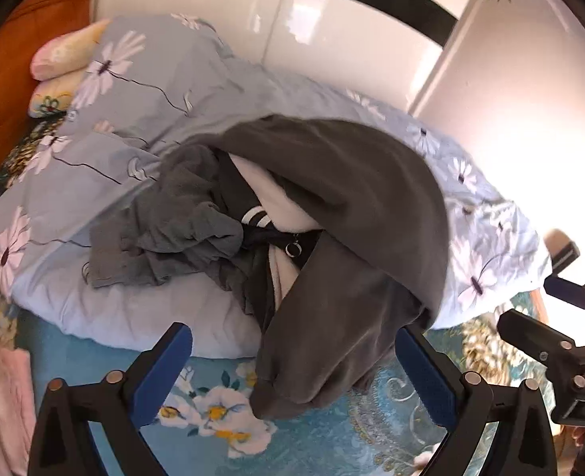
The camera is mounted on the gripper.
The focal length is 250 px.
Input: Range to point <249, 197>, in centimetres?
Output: 29.4 cm
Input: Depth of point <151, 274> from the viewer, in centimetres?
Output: 28.0 cm
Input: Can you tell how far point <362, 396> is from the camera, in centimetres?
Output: 29.3 cm
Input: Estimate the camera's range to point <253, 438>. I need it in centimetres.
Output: 23.4 cm
